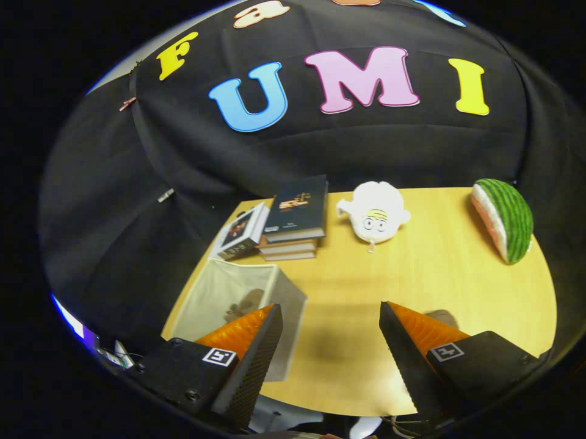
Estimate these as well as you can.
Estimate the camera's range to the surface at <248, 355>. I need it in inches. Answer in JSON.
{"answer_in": 2.9}
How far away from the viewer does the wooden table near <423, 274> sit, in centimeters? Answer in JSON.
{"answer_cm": 36.2}
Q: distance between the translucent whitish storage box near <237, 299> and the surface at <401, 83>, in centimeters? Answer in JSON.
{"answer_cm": 91.5}
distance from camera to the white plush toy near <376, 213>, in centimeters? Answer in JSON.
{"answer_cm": 45.5}
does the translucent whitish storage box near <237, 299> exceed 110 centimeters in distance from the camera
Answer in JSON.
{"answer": false}
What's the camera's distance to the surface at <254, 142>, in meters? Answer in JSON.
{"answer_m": 0.775}
